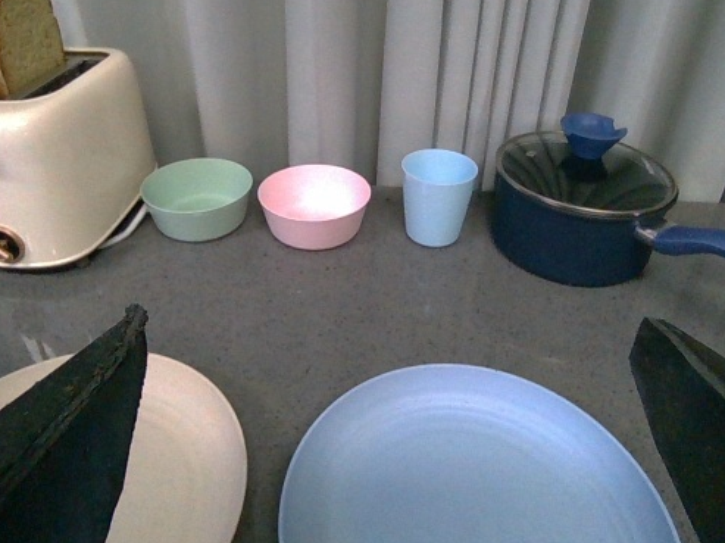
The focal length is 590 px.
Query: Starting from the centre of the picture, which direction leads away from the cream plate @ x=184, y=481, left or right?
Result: right
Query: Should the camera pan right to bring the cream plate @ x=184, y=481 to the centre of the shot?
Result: no
